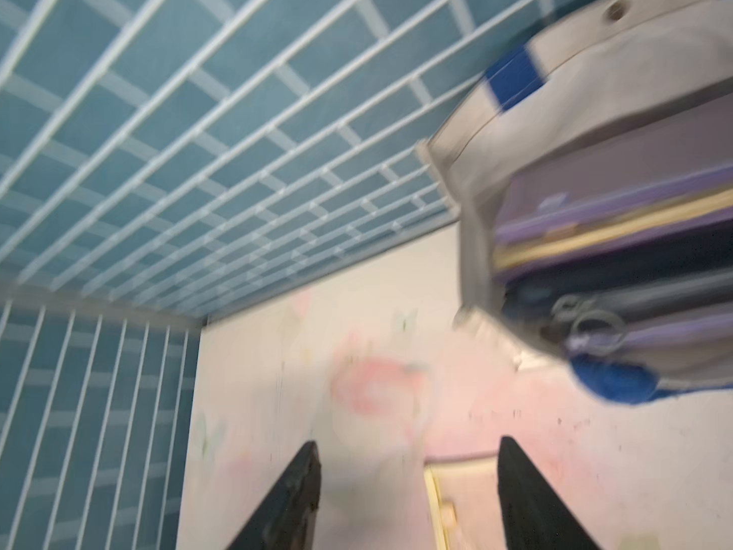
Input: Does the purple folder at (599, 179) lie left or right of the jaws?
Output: Right.
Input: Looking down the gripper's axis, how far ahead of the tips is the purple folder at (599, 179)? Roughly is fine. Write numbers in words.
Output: Seventeen centimetres.
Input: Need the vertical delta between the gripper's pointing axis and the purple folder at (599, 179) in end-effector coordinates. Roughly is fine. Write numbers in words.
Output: Up by three centimetres.
